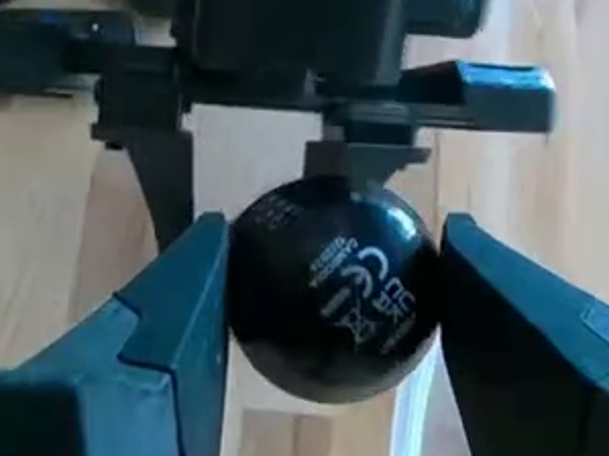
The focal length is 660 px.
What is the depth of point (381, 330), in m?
0.092
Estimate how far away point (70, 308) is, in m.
0.306
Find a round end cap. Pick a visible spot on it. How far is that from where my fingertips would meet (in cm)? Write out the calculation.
Where the fingertips would meet: at (343, 247), depth ≈ 10.9 cm
Round end cap: at (324, 286), depth ≈ 9.2 cm
Forward = object depth - fingertip depth = 9.2 - 10.9 = -1.7 cm
Right of the fingertips ≈ -0.4 cm
Down from the fingertips ≈ 0.2 cm
Straight-line distance = sqrt(forward^2 + right^2 + down^2) = sqrt((-1.7)^2 + (-0.4)^2 + 0.2^2) = 1.8 cm
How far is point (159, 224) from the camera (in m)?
0.205
